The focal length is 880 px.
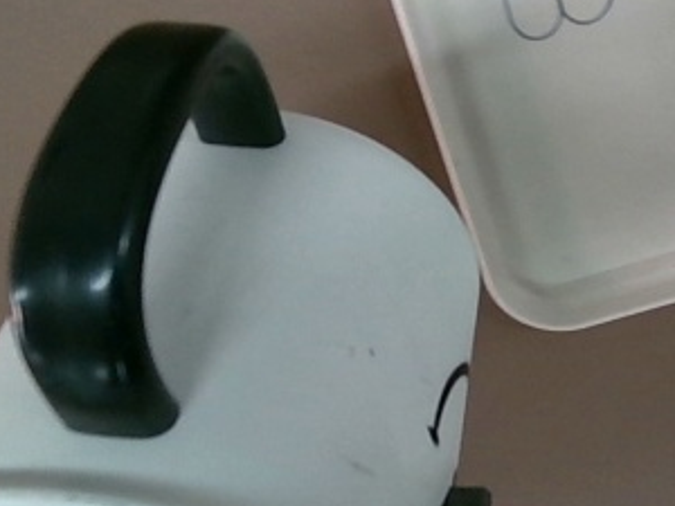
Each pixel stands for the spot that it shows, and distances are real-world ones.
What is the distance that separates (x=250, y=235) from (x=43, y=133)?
25.0 cm

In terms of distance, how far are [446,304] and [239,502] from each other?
52 mm

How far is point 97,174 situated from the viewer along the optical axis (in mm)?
102

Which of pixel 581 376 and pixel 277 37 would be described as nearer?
pixel 277 37

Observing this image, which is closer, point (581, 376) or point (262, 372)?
point (262, 372)

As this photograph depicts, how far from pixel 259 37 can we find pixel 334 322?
227mm

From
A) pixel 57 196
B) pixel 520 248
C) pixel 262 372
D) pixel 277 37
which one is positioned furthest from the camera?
pixel 520 248

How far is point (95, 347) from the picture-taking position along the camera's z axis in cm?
10.2

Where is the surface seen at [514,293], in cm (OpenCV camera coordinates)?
(7.5, 1.7, 36.3)

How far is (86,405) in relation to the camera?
0.357 feet

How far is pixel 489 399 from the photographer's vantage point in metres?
0.39

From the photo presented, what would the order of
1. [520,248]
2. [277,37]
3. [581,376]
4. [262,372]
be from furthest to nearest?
[581,376] → [520,248] → [277,37] → [262,372]

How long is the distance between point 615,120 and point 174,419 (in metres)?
0.26

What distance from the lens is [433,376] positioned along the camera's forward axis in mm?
139

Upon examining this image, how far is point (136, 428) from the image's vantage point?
0.369ft

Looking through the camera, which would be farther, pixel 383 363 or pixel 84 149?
pixel 383 363

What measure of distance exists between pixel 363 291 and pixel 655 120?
9.38 inches

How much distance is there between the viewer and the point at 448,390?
0.468ft

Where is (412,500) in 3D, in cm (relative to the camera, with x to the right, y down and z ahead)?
(1.1, 3.6, 12.9)

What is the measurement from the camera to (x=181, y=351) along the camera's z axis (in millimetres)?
122

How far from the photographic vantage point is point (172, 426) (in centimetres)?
11.6

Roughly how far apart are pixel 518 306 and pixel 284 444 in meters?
0.26

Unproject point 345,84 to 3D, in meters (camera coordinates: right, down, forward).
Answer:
(0.004, -0.066, 0.340)
